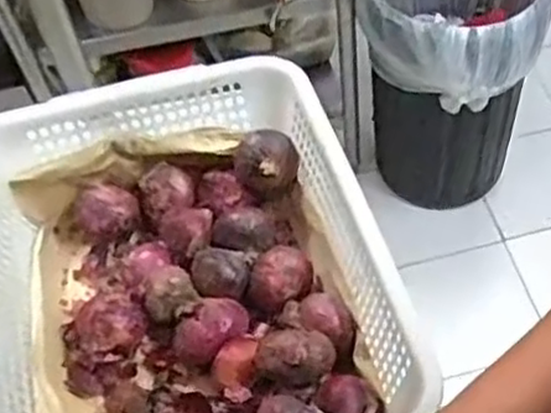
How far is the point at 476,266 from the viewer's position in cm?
181.4

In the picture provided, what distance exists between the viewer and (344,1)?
5.136 ft

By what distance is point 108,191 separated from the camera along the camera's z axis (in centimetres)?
72.8

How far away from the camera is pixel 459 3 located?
5.947 feet

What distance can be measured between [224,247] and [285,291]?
7.3 centimetres

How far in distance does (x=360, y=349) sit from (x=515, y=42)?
1044 millimetres

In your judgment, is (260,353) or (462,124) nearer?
(260,353)

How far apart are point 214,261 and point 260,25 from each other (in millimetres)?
1137

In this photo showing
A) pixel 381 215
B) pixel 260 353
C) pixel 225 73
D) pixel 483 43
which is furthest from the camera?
pixel 381 215

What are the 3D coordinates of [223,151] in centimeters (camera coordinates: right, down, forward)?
(-4.5, -5.0, 73.3)

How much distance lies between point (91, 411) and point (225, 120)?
292mm

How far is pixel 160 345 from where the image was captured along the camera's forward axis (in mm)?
681

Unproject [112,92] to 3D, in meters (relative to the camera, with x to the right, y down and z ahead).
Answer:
(-0.144, -0.102, 0.738)

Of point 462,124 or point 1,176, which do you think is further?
point 462,124

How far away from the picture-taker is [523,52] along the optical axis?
1491 mm

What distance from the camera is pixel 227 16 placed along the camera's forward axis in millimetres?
1677

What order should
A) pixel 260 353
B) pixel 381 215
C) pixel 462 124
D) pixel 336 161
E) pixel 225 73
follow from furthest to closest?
pixel 381 215 → pixel 462 124 → pixel 225 73 → pixel 336 161 → pixel 260 353

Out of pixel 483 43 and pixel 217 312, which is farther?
pixel 483 43

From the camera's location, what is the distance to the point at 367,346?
611mm

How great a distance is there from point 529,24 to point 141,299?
1.085 meters

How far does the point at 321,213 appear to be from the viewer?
0.682 m

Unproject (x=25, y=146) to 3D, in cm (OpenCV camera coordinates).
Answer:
(-21.5, -5.0, 72.4)

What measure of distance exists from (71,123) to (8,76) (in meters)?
0.902
